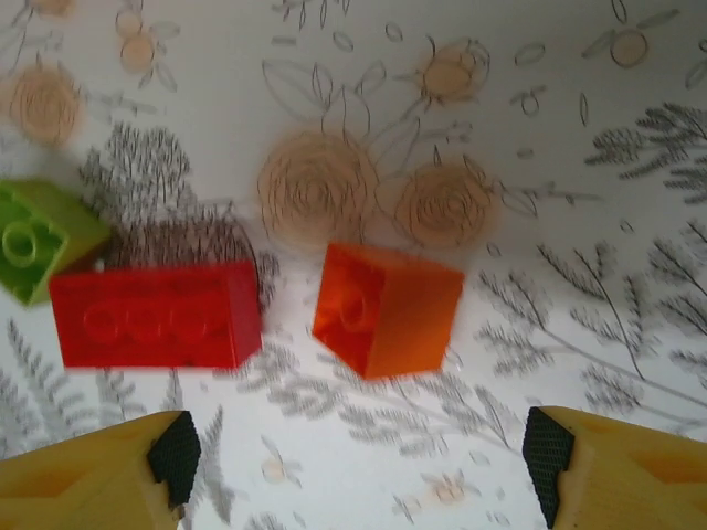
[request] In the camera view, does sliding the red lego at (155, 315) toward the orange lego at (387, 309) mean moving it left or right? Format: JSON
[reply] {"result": "right"}
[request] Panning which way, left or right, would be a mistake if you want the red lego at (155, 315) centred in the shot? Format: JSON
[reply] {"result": "right"}
